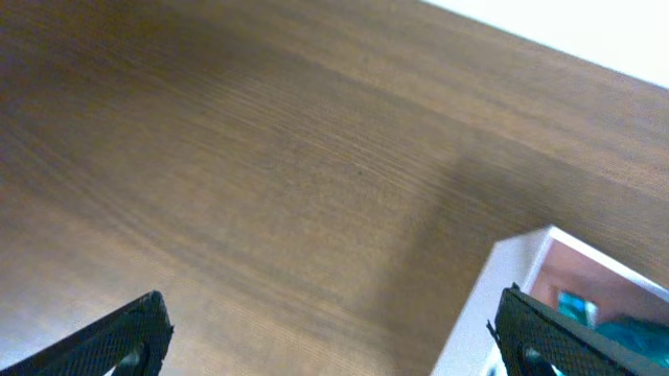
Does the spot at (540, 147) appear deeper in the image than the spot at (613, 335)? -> Yep.
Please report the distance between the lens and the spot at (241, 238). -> 347 mm.
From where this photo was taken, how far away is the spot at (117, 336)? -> 73 mm.
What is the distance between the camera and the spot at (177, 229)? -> 350 mm.
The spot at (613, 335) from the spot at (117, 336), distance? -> 380 mm.
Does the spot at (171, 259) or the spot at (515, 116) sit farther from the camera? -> The spot at (515, 116).
